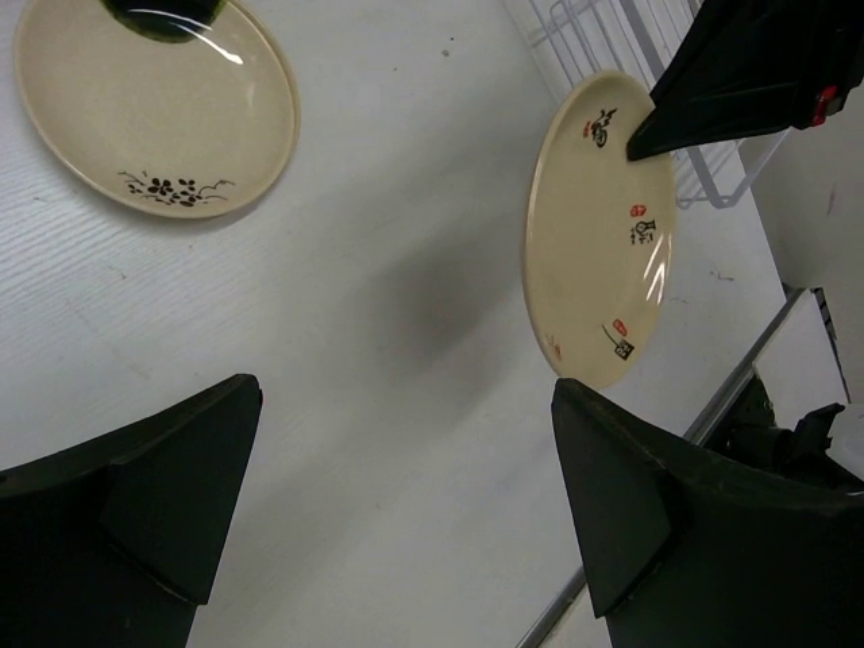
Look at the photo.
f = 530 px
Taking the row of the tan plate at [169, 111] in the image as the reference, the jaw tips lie below it.
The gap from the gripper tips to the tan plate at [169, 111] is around 28 cm.
